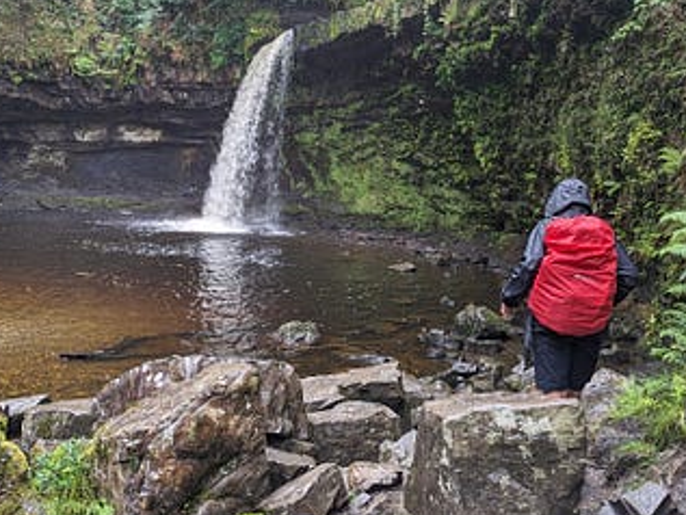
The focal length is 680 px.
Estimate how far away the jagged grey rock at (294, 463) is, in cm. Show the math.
Edge pixels: (265, 453), (317, 464)
Physical size ~ 29.0 cm
Size in pixels = sqrt((317 - 265)**2 + (464 - 453)**2) = 53 px
Depth = focal length * physical size / size in pixels = 680 * 29.0 / 53 = 372.1 cm
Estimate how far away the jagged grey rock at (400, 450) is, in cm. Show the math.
Edge pixels: (401, 434), (401, 470)
Physical size ~ 22.0 cm
Size in pixels = 470 - 434 = 36 px
Depth = focal length * physical size / size in pixels = 680 * 22.0 / 36 = 415.6 cm
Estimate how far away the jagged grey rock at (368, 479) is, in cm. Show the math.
Edge pixels: (343, 479), (402, 472)
Physical size ~ 31.1 cm
Size in pixels = sqrt((402 - 343)**2 + (479 - 472)**2) = 59 px
Depth = focal length * physical size / size in pixels = 680 * 31.1 / 59 = 358.4 cm
